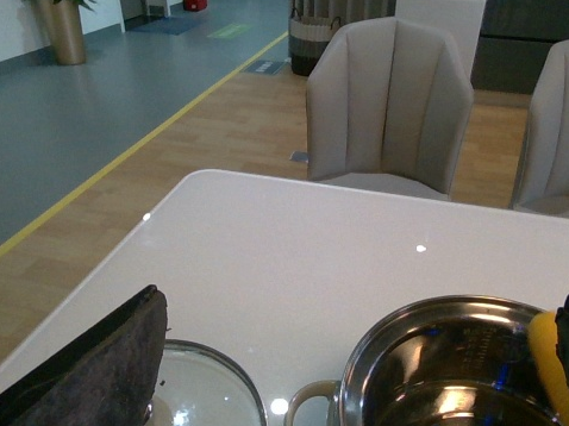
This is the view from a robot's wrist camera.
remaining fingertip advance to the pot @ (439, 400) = 183 millimeters.
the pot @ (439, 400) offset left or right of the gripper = Right 95 millimeters.
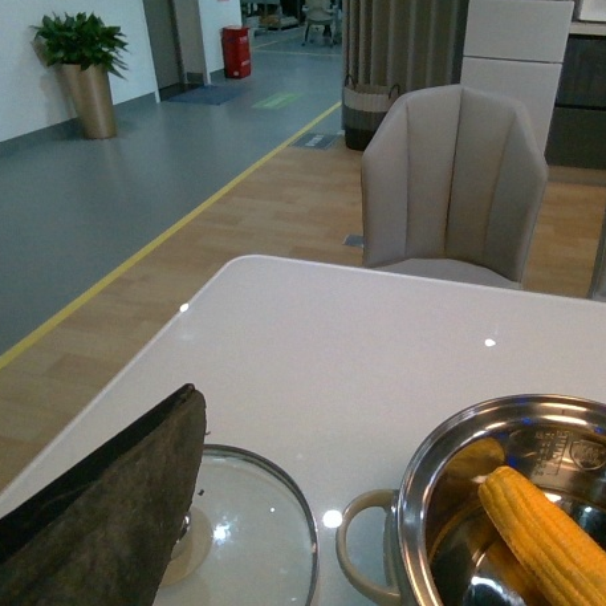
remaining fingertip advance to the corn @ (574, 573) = 119 millimeters.
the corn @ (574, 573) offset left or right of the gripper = Right 118 millimeters.
